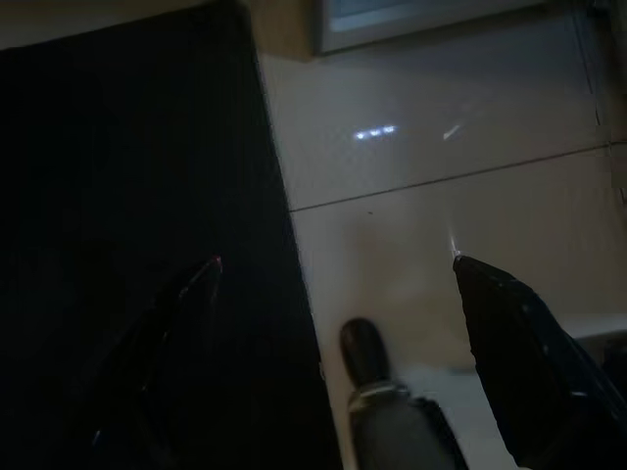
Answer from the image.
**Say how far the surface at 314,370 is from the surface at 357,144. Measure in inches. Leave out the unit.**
14.6

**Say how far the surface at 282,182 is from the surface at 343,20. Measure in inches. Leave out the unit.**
10.2

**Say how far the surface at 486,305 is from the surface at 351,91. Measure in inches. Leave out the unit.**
24.7

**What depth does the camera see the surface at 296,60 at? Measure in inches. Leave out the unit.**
26.3

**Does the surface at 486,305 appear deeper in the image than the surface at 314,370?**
Nope.

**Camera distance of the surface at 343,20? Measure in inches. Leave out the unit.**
22.8

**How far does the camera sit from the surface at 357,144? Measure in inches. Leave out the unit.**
25.9

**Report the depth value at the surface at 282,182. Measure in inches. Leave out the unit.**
25.8

